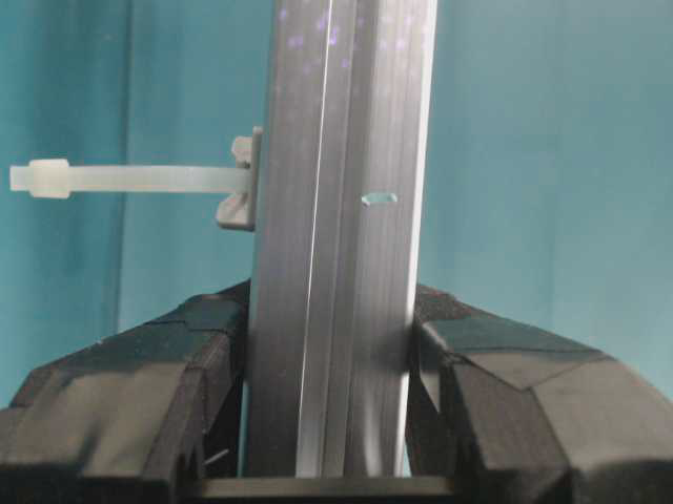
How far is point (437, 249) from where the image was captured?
51.3cm

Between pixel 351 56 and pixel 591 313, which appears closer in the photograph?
pixel 351 56

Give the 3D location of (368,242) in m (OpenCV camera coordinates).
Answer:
(0.007, -0.001, 0.113)

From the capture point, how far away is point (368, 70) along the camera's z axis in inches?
4.41

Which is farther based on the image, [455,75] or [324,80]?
[455,75]

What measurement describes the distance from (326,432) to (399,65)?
63mm

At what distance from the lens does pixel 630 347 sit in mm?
507

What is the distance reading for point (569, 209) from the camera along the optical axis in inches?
20.06

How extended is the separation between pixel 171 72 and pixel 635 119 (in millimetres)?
355

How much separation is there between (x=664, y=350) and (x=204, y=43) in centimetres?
42.1

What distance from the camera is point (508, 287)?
514 mm

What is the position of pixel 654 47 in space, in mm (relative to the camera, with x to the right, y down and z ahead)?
(252, -153, 507)

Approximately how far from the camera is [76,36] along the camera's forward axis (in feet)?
1.588

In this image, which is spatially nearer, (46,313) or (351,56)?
(351,56)

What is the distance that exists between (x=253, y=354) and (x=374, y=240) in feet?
0.093

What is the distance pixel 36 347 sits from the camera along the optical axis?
0.480 metres

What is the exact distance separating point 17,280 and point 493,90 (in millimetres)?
376

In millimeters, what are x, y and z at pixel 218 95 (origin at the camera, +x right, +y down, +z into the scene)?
(-81, -116, 509)

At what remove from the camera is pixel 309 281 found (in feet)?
0.371

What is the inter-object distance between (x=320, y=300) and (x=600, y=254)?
1.469 ft

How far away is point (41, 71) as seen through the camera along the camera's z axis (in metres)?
0.471
